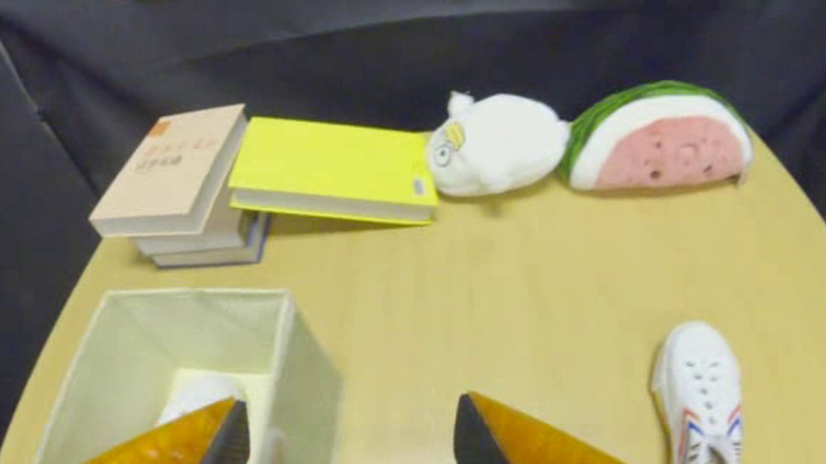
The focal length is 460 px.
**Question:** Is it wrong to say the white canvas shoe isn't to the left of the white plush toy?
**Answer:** no

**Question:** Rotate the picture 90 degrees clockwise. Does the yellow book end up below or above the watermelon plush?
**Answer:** above

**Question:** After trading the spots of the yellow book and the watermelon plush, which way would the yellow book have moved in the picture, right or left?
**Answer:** right

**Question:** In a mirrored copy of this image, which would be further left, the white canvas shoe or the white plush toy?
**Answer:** the white canvas shoe

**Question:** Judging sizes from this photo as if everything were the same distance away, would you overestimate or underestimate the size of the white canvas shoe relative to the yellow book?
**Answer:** overestimate

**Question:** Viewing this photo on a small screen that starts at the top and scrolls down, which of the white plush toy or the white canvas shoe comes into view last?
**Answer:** the white canvas shoe

